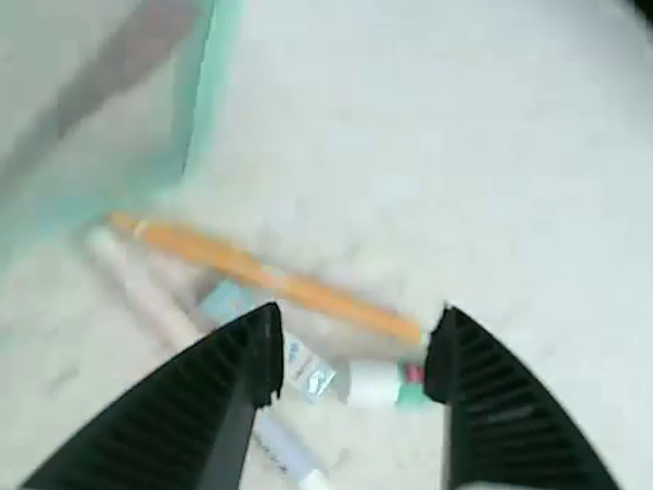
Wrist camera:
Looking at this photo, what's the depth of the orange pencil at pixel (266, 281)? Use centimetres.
~28.0 cm.

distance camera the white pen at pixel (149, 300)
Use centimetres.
~26.4 cm.

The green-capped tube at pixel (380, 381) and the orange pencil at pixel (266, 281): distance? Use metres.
~0.068 m.

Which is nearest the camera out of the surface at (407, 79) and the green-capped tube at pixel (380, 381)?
The green-capped tube at pixel (380, 381).

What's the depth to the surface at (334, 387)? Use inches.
~11.2 in.

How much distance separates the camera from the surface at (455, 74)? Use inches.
~13.7 in.

